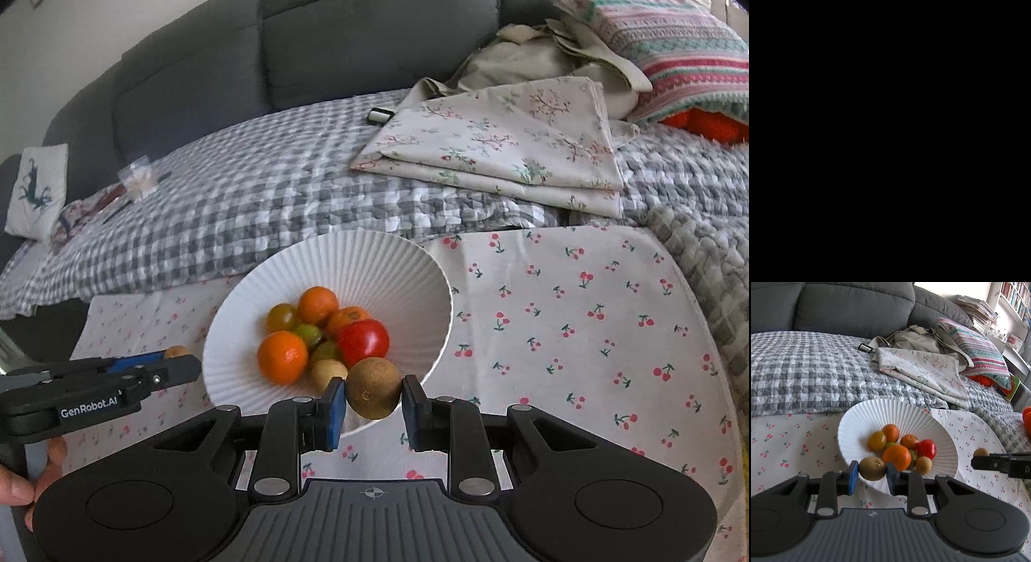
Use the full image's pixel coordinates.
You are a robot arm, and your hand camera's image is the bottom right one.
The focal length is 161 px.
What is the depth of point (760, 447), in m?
0.222
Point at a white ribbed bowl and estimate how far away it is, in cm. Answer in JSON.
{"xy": [866, 413], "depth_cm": 29.9}
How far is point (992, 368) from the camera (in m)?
0.504
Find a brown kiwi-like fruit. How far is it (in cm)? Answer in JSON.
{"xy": [872, 468], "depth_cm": 13.8}
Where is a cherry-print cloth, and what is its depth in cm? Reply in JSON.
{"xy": [756, 445], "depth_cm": 22.2}
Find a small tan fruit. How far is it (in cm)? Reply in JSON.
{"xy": [923, 465], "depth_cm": 23.1}
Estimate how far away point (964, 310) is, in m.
0.826
